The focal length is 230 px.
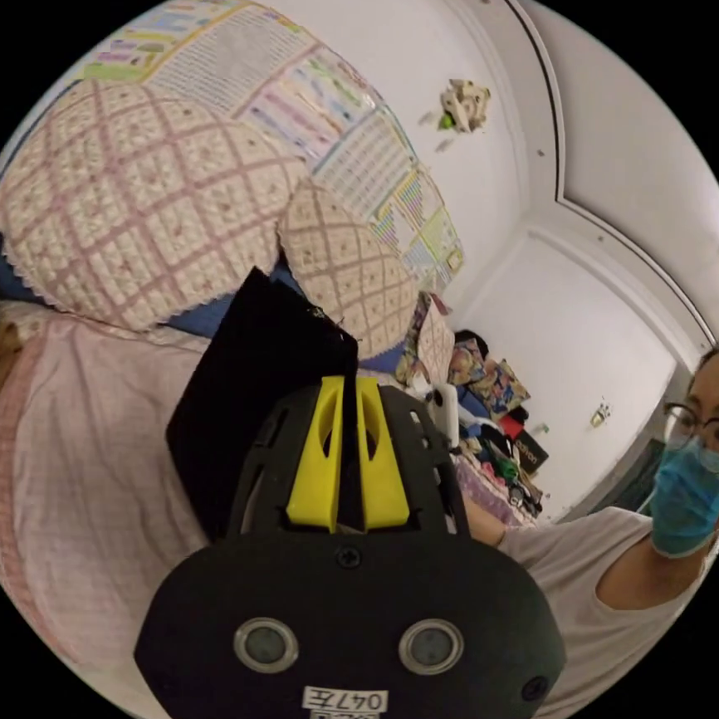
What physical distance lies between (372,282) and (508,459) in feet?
5.161

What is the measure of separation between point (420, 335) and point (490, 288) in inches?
70.77

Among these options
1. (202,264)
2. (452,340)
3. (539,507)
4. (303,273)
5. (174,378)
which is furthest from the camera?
(452,340)

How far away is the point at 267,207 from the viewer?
26.00 inches

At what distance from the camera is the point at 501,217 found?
7.511 feet

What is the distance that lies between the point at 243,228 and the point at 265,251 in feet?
0.393

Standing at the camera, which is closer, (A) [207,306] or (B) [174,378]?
(B) [174,378]

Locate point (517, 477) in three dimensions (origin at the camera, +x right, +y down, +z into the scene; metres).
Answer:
(1.220, 0.871, 1.397)

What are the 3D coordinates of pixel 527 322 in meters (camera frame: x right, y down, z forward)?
(2.165, -0.510, 2.558)

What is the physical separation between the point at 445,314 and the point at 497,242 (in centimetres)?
157.8

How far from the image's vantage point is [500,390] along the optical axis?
2450 millimetres

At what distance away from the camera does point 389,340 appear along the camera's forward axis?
1427 mm

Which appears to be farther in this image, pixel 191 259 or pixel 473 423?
pixel 473 423

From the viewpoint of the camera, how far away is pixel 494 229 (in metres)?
2.384

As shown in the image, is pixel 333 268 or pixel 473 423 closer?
pixel 333 268

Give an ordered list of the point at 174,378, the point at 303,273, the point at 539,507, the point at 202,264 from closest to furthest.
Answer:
1. the point at 174,378
2. the point at 202,264
3. the point at 303,273
4. the point at 539,507

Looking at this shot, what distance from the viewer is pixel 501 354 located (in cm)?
274.9

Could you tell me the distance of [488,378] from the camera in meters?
2.548

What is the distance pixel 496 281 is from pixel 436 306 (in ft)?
5.149

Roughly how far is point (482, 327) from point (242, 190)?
10.053ft

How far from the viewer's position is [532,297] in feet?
8.258

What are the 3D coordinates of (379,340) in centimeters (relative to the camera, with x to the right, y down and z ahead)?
(11.1, -10.7, 132.3)

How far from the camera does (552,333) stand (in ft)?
7.821
